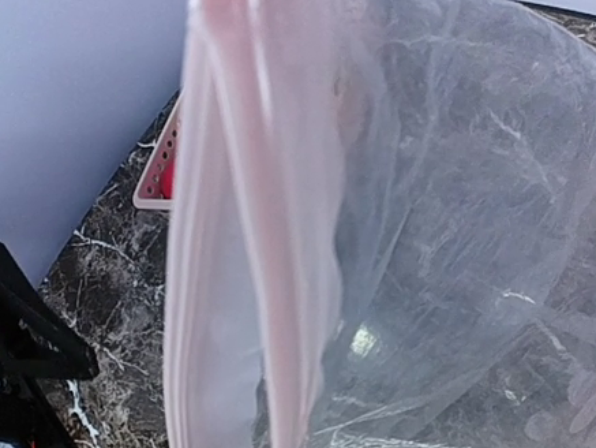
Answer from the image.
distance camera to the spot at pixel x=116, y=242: 0.58 m
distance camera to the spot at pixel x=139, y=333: 0.48 m
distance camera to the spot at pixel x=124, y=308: 0.51 m
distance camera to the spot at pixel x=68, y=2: 0.56 m
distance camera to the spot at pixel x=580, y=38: 0.42 m
